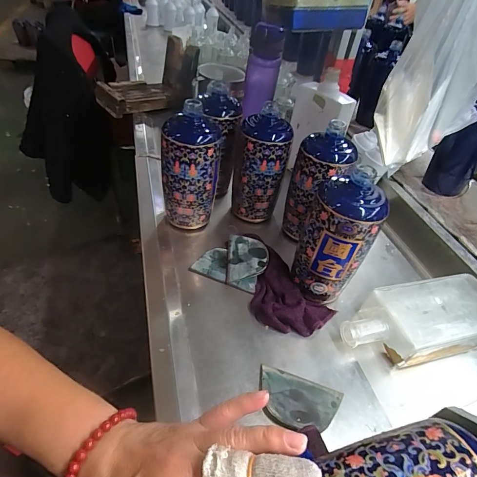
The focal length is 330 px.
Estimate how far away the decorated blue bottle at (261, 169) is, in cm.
52.7
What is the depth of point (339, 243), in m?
0.369
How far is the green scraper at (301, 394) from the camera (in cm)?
34.4
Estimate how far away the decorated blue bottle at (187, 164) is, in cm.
48.1
